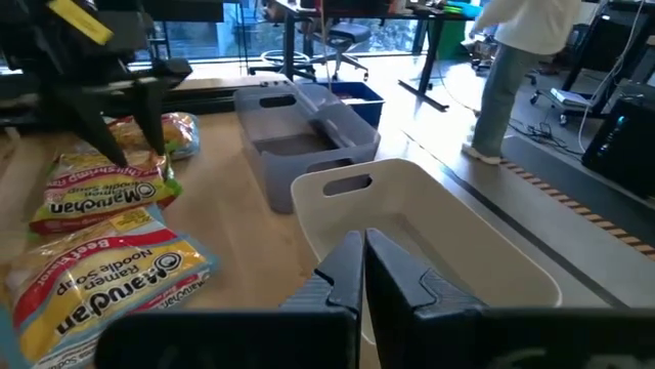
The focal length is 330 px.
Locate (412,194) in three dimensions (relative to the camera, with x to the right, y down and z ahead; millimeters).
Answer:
(84, 10, 350)

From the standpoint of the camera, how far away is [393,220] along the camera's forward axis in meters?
0.377

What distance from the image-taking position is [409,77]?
3.712m

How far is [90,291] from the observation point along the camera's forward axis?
9.24 inches

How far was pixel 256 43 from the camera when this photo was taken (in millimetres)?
3416

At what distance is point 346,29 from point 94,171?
3.475 metres

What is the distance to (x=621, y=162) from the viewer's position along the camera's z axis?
224.1 cm

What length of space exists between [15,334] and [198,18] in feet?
2.486

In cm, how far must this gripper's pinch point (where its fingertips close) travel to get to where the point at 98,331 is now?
22.3

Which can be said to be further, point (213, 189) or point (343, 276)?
point (213, 189)

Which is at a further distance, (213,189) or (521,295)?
(213,189)

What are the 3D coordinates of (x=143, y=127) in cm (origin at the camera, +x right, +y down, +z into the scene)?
(-20.5, -6.2, 35.8)

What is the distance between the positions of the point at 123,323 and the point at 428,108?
128.55 inches

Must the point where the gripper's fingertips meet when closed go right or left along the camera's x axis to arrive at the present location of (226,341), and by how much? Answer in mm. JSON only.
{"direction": "left", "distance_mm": 22}

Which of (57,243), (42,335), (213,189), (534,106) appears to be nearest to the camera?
(42,335)

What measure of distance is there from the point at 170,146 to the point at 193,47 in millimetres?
3447

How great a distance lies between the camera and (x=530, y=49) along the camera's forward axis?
1.644m

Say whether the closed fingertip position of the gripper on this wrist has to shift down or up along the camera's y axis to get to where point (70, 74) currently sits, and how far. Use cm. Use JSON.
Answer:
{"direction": "up", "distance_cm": 11.9}

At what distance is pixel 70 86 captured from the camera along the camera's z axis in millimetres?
292

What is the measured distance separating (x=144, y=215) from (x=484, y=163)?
238.2 cm

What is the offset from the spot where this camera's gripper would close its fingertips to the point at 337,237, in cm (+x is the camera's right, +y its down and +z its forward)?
(-0.6, 3.8, 24.8)

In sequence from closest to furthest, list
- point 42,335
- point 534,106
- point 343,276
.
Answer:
point 343,276
point 42,335
point 534,106

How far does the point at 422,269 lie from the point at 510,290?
231 mm

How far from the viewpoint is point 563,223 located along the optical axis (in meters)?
1.832

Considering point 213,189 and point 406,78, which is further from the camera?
point 406,78

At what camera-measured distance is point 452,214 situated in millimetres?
305

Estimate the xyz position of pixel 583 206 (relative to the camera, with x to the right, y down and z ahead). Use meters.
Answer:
(1.518, 0.132, 1.993)
